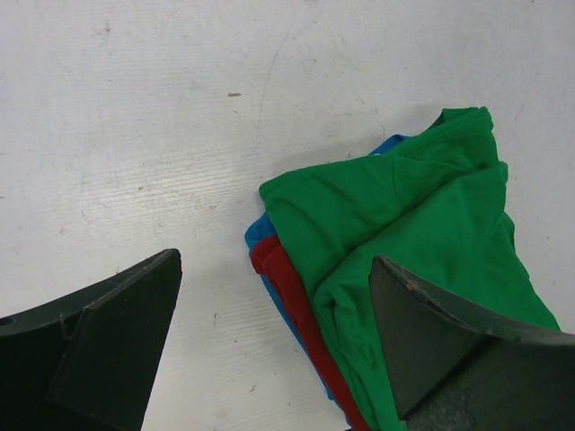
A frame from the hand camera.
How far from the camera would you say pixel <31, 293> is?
29.4 centimeters
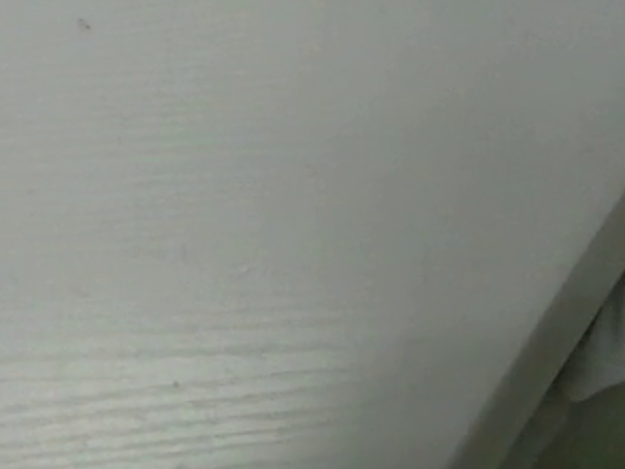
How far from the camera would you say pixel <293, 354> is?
22.3 centimeters
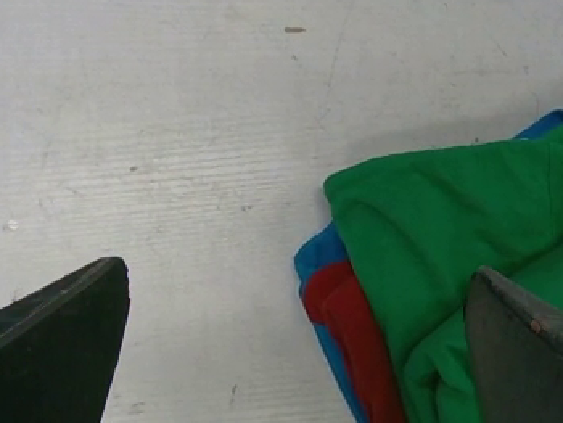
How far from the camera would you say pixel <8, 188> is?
34.8 centimeters
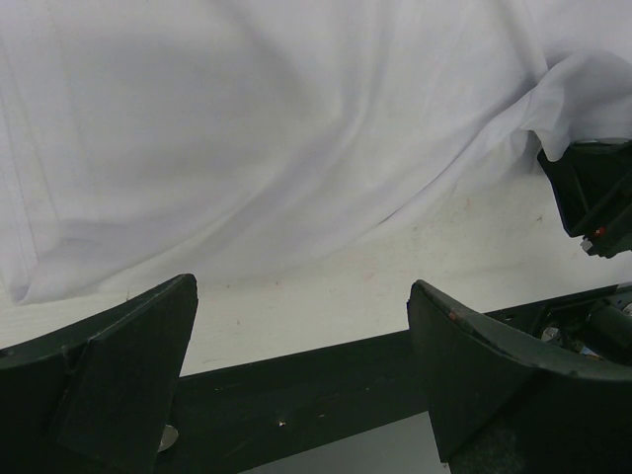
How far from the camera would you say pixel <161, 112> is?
19.5 centimeters
